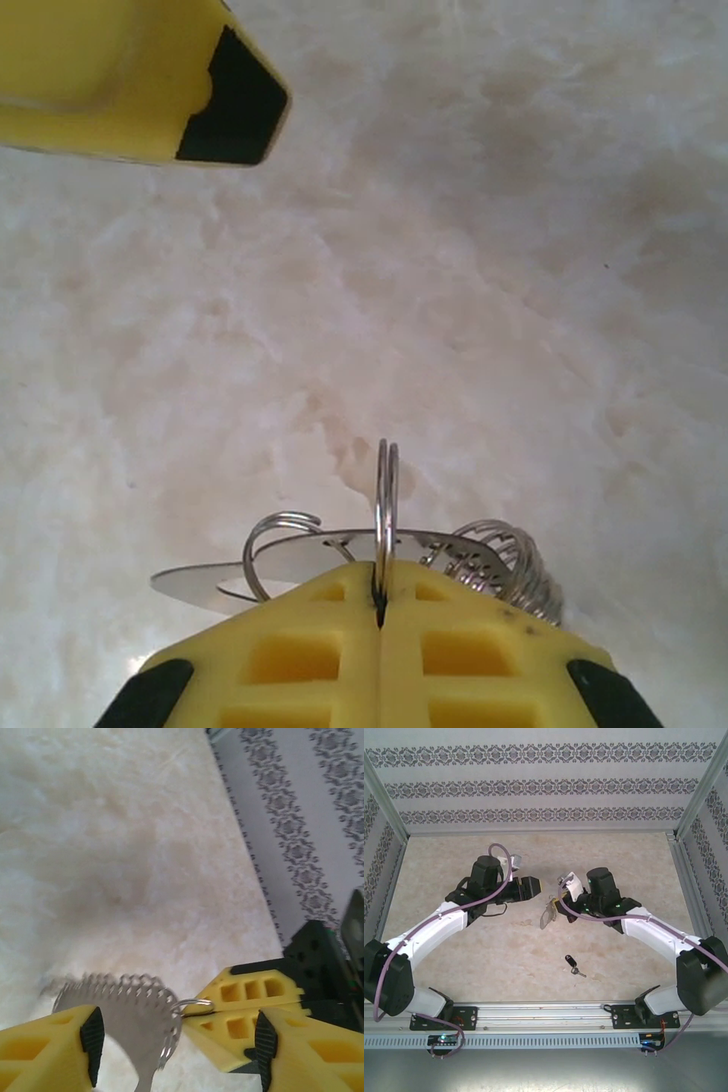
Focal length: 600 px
Q1. What is the depth value of pixel (x=182, y=311)? Give it in m. Just the number.
A1. 0.360

Q2. Which sits closer to the camera, pixel (x=717, y=317) or pixel (x=101, y=294), in this frame?
A2. pixel (x=717, y=317)

Q3. Is pixel (x=651, y=481) more distant from the camera than 0.57m?
A3. No

Q4. What is the distance between the camera and pixel (x=504, y=236)? Give it in m. Just the number.
A4. 0.329

Q5. Who's closer to the camera, pixel (x=551, y=533) or pixel (x=508, y=103)?
A5. pixel (x=551, y=533)

Q6. distance pixel (x=182, y=311) and pixel (x=504, y=236)
Give it in m. Just the number.
A6. 0.193

